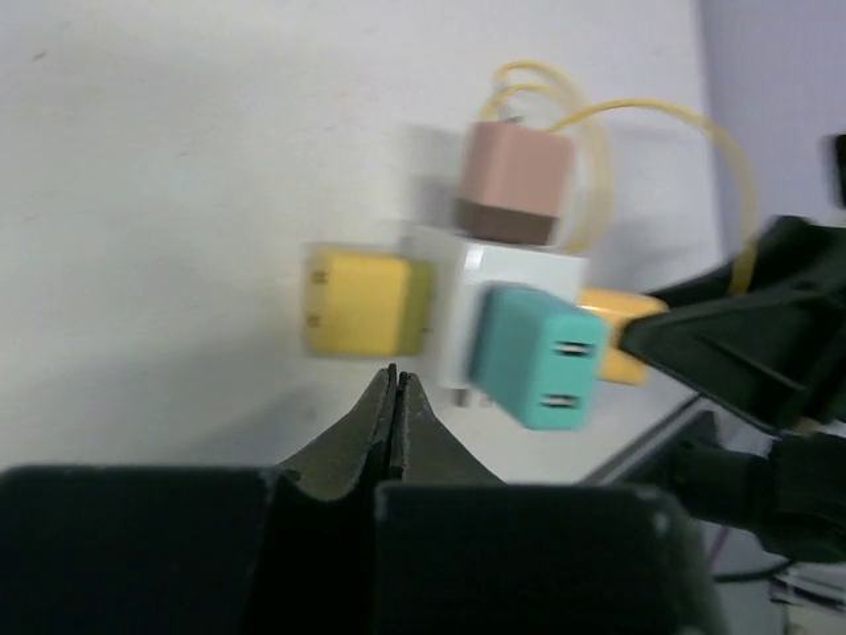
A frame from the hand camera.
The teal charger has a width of 2 inches.
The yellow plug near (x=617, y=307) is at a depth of 9 inches.
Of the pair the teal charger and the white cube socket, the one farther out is the white cube socket.
